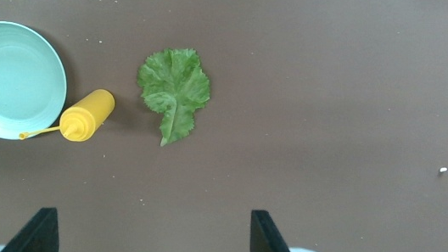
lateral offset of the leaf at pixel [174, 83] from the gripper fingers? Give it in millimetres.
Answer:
6 to the right
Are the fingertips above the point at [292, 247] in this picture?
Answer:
yes
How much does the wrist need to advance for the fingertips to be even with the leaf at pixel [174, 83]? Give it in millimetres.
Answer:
391
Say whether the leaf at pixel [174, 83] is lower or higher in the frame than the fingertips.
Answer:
higher
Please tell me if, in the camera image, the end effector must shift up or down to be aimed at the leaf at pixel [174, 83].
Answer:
up
